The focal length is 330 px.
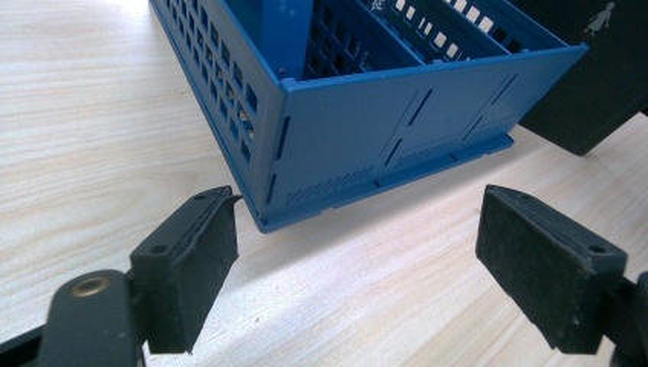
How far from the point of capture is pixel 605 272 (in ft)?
0.20

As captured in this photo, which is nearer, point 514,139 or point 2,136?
point 2,136

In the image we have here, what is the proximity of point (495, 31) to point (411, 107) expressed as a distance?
0.19 metres

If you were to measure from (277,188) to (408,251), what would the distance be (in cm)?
9.5

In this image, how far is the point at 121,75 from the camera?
0.23 m

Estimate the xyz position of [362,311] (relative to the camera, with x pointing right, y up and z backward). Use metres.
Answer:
(0.021, -0.068, -0.176)

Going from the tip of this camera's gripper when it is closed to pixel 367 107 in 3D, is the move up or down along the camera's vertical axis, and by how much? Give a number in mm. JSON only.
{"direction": "up", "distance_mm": 42}

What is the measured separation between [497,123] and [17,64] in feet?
1.12

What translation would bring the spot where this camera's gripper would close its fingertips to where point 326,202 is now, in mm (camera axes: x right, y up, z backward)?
(-8, -4, -90)

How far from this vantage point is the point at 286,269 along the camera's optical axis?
17.9 centimetres

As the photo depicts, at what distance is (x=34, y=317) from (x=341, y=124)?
6.02 inches

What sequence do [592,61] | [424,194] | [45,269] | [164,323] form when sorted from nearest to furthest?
[164,323] < [45,269] < [424,194] < [592,61]

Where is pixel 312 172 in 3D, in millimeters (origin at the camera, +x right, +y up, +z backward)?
(-6, 6, -172)

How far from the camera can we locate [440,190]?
249 mm

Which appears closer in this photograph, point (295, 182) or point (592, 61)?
point (295, 182)

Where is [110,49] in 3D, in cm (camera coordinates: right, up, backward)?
(-15.9, 10.0, -24.5)

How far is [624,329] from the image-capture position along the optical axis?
60 millimetres

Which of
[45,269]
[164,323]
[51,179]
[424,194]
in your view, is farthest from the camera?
[424,194]

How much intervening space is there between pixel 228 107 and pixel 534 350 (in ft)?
0.73

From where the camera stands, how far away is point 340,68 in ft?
0.75

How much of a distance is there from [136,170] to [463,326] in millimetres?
207

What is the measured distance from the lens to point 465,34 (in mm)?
232

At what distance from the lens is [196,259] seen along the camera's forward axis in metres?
0.07

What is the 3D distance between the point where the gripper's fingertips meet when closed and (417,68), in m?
0.08

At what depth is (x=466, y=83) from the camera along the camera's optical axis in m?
0.18

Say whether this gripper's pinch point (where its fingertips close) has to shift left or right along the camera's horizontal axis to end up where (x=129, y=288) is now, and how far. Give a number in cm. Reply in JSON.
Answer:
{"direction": "left", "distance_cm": 4.7}

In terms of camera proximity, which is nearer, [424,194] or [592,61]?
[424,194]
